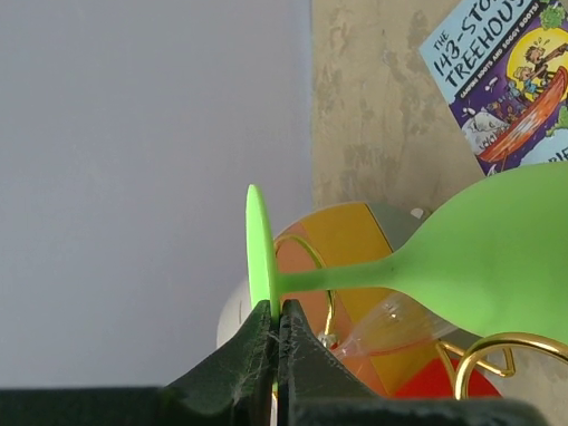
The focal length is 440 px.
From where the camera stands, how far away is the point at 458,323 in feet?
0.545

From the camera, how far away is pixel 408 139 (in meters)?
0.503

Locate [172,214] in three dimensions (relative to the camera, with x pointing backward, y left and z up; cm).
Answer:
(-60.7, 15.3, -0.3)

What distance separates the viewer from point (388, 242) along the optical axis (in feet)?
1.424

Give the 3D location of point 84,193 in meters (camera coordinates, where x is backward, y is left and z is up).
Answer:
(-0.540, 0.243, 0.023)

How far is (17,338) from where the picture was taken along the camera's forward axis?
0.546 metres

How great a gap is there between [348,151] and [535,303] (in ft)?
1.524

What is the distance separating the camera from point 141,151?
0.561 m

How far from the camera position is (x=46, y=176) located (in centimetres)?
51.3

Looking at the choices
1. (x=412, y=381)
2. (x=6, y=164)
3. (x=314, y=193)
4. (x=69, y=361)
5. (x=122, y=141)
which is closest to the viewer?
(x=412, y=381)

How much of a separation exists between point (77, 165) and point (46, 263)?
0.128 metres

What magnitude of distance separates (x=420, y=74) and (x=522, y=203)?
1.154 ft

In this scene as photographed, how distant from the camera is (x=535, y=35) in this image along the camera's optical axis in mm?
341

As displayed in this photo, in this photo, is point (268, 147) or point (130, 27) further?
point (268, 147)

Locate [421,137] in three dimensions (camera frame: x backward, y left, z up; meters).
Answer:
(-0.487, -0.155, 0.085)

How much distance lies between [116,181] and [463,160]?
412mm

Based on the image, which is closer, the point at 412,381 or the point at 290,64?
the point at 412,381

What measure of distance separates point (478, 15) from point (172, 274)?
0.495 metres

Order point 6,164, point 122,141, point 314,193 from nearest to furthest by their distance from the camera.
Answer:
point 6,164 → point 122,141 → point 314,193

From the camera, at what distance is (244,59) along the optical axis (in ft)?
1.949

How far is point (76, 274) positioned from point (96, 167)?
142 millimetres

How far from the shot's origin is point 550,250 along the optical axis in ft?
0.481

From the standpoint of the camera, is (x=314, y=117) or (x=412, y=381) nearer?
(x=412, y=381)
